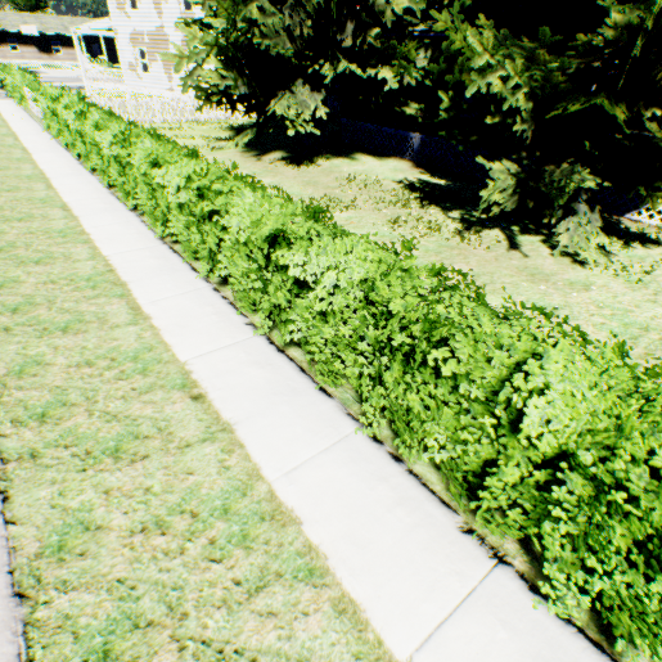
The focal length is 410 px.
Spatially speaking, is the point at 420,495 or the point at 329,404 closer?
the point at 420,495

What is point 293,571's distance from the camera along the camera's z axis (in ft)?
11.0

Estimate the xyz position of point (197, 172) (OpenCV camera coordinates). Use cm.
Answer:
(-214, -257, 665)

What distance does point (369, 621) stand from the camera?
3.07 meters

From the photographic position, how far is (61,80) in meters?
45.0

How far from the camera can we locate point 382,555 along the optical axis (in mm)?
3447

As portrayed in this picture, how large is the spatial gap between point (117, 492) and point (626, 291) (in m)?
8.81

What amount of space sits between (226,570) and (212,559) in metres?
0.15

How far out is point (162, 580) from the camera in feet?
10.8

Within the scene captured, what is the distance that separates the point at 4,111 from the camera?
23.4 meters

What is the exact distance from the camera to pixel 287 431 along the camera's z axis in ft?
14.9

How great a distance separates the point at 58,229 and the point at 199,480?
306 inches

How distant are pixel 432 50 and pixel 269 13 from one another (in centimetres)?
548

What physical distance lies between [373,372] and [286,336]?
61.8 inches

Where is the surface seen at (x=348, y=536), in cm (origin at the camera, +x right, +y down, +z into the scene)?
(16, 174, 358)

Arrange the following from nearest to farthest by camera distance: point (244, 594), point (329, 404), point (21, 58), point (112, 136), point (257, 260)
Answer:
point (244, 594) < point (329, 404) < point (257, 260) < point (112, 136) < point (21, 58)

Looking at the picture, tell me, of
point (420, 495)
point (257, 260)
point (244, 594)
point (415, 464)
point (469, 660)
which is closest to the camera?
point (469, 660)

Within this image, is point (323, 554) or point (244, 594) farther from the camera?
point (323, 554)

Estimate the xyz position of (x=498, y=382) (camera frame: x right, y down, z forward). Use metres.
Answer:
(1.27, 0.38, 3.06)

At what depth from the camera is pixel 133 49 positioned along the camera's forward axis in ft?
91.9

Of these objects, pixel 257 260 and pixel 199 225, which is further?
pixel 199 225

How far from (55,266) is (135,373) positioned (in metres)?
3.85

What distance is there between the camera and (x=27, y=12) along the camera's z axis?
64.4m
